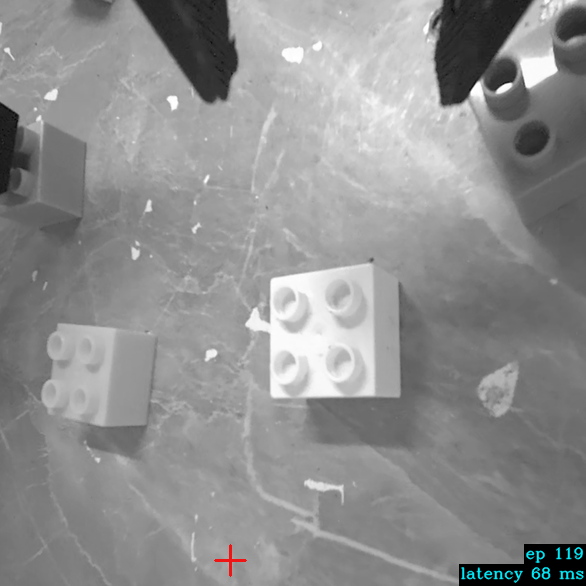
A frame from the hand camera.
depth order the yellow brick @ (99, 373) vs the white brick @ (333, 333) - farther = the yellow brick
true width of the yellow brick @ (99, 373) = 0.04 m
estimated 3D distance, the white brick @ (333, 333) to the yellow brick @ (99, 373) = 0.09 m
